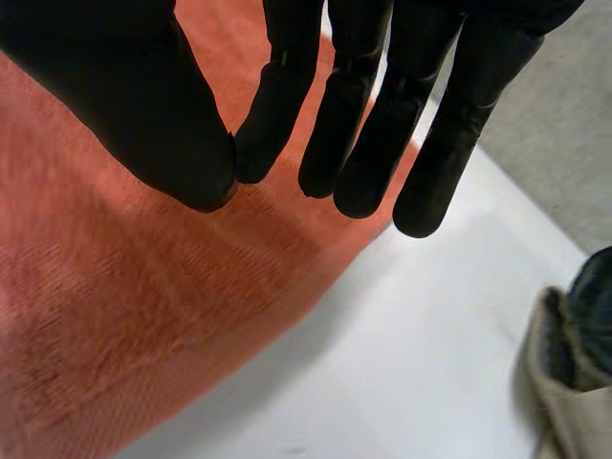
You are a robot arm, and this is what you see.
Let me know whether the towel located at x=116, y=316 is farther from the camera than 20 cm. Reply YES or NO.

NO

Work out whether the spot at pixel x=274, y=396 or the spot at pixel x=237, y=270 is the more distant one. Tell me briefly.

The spot at pixel x=237, y=270, I'd say.

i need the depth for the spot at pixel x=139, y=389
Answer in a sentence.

The spot at pixel x=139, y=389 sits about 11.6 cm away.

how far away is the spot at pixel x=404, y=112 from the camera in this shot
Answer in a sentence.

It's 12.3 cm away.

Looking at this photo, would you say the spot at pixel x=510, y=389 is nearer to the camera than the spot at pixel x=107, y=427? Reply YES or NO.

NO

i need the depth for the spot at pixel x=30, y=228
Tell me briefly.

Looks like 12.9 cm.

